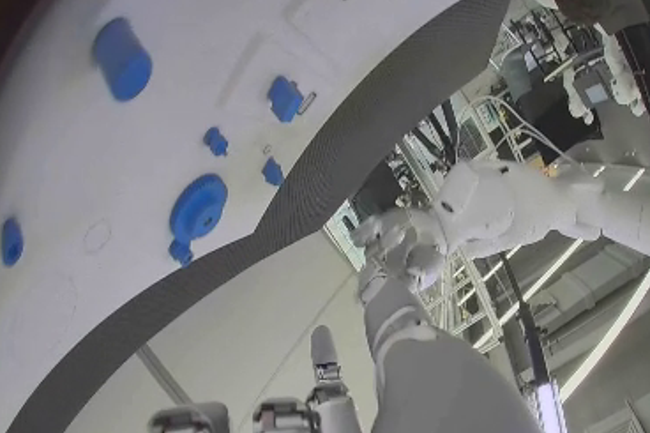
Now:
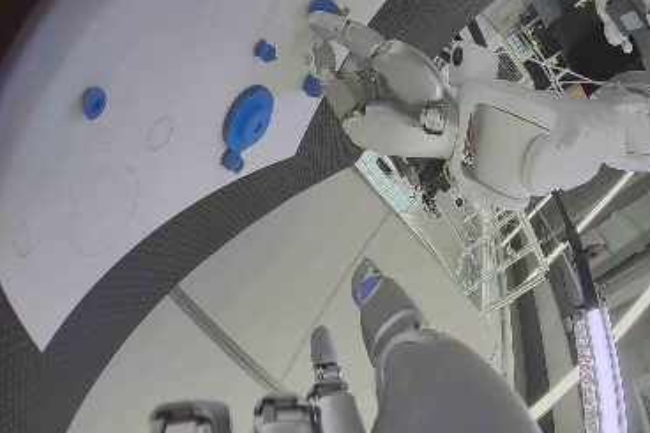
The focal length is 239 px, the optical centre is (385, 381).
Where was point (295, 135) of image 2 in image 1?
[253, 218]
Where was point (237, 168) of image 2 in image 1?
[186, 259]
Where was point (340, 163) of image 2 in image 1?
[304, 230]
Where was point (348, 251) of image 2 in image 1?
[307, 312]
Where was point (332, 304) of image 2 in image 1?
[288, 366]
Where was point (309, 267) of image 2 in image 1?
[267, 325]
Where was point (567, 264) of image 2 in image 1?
[518, 329]
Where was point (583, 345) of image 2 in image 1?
[535, 422]
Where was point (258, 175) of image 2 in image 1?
[212, 255]
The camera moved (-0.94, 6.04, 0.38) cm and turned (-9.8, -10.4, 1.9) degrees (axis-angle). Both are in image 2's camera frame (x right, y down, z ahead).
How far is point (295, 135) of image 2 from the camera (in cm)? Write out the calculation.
Same point in image 1: (253, 218)
Lens distortion: too large to triangulate
Estimated depth ≈ 25.1 cm
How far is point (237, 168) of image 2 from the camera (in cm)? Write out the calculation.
Same point in image 1: (186, 259)
Lens distortion: too large to triangulate
Estimated depth ≈ 18.0 cm
